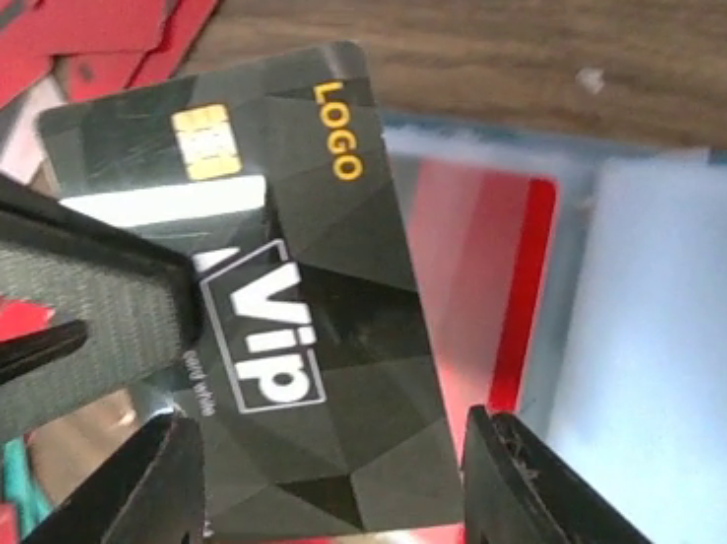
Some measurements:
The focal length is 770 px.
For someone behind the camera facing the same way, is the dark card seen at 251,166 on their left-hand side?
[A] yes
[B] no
[A] yes
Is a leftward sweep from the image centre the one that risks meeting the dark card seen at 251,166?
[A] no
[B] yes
[B] yes
